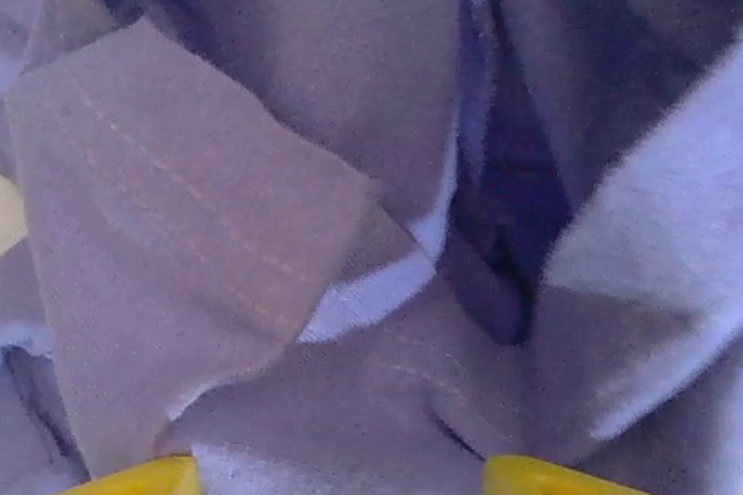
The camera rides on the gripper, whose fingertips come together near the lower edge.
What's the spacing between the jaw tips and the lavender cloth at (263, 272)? roughly 3.1 centimetres
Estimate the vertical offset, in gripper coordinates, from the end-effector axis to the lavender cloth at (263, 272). 2.7 centimetres up
